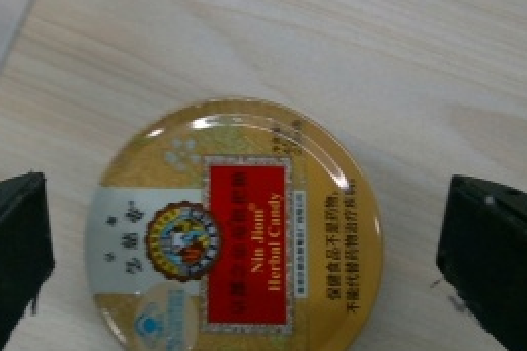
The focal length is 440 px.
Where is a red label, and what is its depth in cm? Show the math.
Pixel: (246, 293)
Endpoints: (247, 165), (247, 323)
Apparent size = 323 - 165 = 158 px
Physical size ≈ 3.7 cm
Depth = focal length · physical size / apparent size = 440 · 3.7 / 158 = 10.3 cm
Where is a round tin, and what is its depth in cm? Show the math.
Pixel: (234, 240)
Endpoints: (86, 248), (382, 248)
Apparent size = 382 - 86 = 296 px
Physical size ≈ 7.0 cm
Depth = focal length · physical size / apparent size = 440 · 7.0 / 296 = 10.4 cm
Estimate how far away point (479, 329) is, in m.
0.122
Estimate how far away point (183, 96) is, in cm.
13.5
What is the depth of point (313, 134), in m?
0.108
